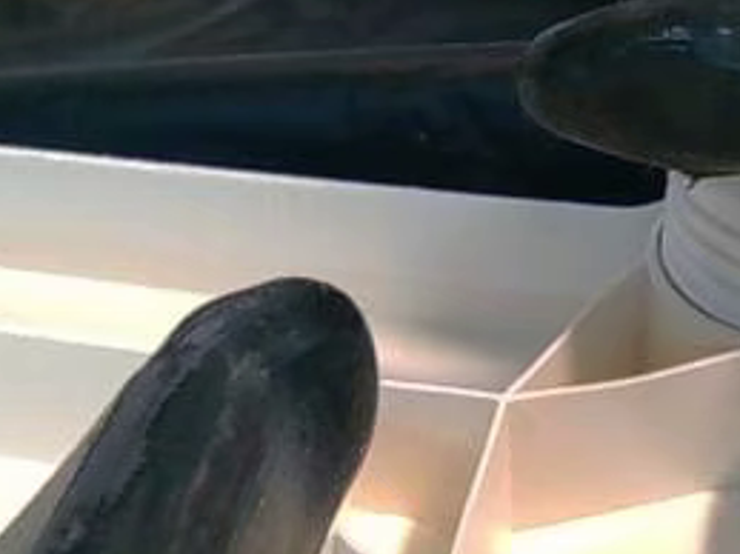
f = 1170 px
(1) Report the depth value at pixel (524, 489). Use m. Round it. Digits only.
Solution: 0.20
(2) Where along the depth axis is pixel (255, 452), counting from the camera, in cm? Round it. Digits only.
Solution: 8
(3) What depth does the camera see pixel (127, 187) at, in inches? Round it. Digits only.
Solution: 10
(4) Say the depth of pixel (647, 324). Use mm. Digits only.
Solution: 221
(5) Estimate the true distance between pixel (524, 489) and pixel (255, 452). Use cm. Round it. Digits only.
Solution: 13
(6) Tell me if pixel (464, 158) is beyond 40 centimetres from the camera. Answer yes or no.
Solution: no
